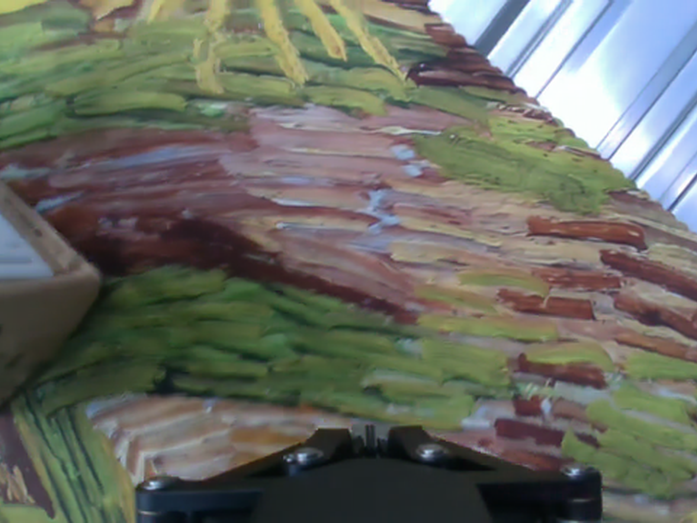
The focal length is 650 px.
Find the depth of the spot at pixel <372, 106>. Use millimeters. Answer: 331 mm
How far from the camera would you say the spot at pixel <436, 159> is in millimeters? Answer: 329 mm
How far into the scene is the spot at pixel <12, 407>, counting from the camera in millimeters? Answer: 360 mm
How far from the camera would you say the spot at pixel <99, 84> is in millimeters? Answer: 346 mm
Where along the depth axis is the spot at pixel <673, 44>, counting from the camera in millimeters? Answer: 315 mm
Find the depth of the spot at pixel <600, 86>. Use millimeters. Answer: 320 mm
